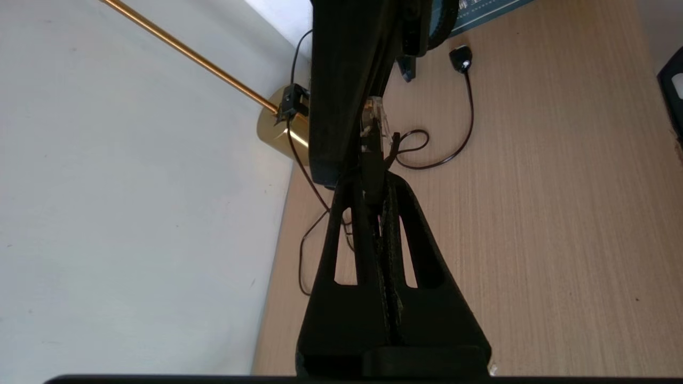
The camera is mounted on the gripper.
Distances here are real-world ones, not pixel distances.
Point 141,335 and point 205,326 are 88 mm apart.
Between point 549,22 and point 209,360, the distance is 675 mm.
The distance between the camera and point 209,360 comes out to 508 mm.
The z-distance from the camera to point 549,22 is 464 mm.
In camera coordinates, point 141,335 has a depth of 448 mm.
